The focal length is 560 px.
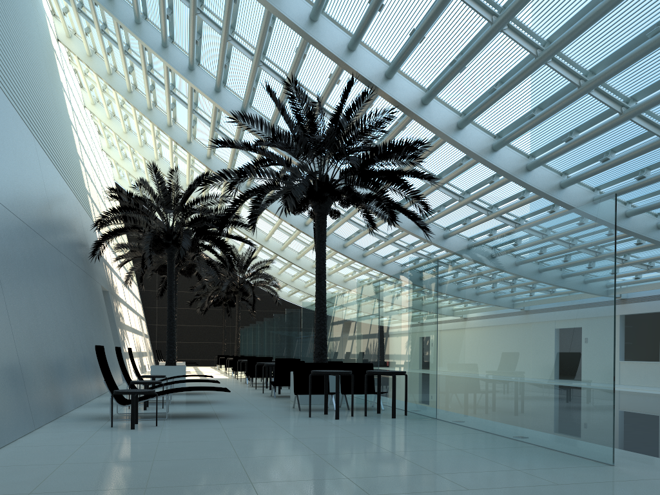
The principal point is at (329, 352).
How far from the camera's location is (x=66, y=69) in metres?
22.4

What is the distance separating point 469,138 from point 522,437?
8122mm

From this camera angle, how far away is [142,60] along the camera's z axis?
61.1 feet

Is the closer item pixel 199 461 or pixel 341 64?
pixel 199 461

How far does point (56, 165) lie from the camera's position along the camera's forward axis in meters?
14.3

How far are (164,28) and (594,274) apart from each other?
14.9 metres

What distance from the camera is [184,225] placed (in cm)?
1781

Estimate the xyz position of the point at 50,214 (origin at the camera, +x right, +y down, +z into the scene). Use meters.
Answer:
(-5.98, -2.93, 12.02)

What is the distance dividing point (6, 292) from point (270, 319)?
18250mm

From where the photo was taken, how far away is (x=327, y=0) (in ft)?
37.5

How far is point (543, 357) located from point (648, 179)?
7.65 m

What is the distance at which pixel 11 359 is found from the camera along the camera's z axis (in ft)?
23.4

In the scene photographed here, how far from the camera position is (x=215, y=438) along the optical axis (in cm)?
692

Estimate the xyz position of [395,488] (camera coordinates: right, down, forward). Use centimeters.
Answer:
(52, 108, 444)

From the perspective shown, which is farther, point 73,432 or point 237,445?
point 73,432

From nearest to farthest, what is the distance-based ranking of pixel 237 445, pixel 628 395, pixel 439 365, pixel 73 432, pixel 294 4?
1. pixel 237 445
2. pixel 73 432
3. pixel 439 365
4. pixel 294 4
5. pixel 628 395

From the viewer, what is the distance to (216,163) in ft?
75.7

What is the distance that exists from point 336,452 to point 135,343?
23.0m

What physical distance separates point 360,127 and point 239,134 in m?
9.51

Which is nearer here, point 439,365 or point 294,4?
point 439,365

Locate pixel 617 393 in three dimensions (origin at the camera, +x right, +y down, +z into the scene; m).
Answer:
(8.56, 1.24, 16.76)

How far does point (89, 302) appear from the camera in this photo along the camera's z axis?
1495cm

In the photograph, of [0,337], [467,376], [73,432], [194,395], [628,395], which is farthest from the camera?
[628,395]
